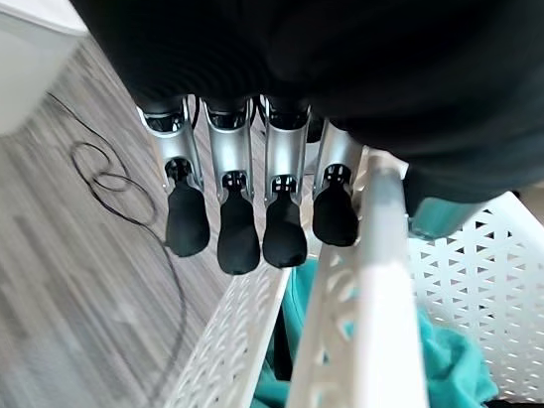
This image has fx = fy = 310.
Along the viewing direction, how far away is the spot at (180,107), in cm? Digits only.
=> 10.8
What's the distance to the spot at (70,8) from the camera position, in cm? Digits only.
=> 70.2
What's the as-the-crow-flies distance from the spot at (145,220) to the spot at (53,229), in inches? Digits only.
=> 8.6
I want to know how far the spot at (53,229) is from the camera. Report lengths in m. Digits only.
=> 0.717
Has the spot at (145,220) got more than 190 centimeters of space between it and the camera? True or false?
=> False
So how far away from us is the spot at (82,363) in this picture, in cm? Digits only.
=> 58.8
